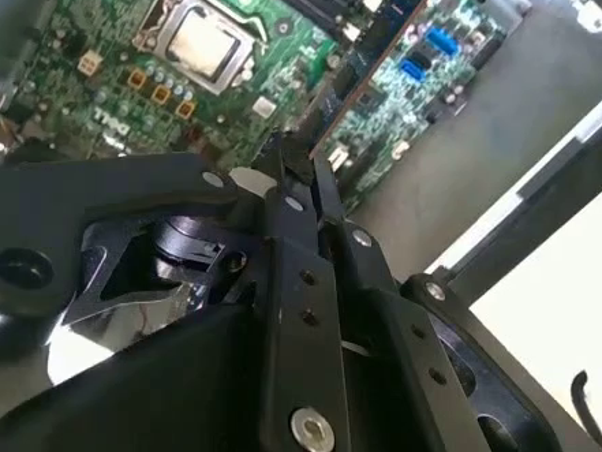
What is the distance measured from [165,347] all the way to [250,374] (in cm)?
1.2

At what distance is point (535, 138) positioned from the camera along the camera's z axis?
271 millimetres

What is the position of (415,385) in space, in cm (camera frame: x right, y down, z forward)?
(1.6, 2.3, 7.9)

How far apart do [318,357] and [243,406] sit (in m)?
0.01

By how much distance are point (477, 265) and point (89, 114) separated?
273mm

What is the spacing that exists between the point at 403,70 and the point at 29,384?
0.32 meters

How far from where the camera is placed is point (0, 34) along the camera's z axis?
0.967 ft

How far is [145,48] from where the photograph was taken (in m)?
0.34

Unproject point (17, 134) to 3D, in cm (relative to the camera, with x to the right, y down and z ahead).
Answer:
(-18.4, -5.9, 33.9)

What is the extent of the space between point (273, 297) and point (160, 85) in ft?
0.99

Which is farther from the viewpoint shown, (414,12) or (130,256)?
(414,12)

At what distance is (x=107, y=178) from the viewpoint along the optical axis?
0.09m

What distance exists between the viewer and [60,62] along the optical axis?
13.58 inches

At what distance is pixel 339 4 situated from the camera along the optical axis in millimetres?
322

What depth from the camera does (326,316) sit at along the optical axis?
8.6 centimetres

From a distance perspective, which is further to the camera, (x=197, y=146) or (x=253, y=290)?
(x=197, y=146)

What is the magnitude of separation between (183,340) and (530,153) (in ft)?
0.78

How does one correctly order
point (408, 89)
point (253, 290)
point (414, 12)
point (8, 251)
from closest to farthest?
1. point (8, 251)
2. point (253, 290)
3. point (414, 12)
4. point (408, 89)

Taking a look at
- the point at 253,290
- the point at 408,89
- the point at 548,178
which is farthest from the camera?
the point at 408,89

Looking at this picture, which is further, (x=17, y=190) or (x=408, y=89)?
(x=408, y=89)

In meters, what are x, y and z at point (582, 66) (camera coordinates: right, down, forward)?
(0.139, -0.079, 0.267)

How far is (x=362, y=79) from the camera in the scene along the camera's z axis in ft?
0.48

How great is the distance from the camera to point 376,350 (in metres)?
0.09
